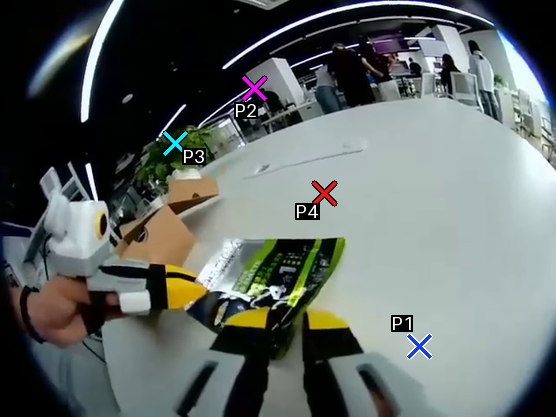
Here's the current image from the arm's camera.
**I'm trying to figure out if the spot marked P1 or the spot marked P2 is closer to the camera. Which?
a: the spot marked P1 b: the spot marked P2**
a: the spot marked P1

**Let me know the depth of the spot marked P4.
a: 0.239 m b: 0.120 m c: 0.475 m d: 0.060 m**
a: 0.239 m

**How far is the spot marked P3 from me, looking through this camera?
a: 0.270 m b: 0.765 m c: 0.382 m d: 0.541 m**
d: 0.541 m

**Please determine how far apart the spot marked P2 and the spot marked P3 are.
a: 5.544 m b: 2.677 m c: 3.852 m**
a: 5.544 m

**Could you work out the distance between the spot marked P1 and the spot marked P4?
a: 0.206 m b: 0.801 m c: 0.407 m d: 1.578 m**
a: 0.206 m

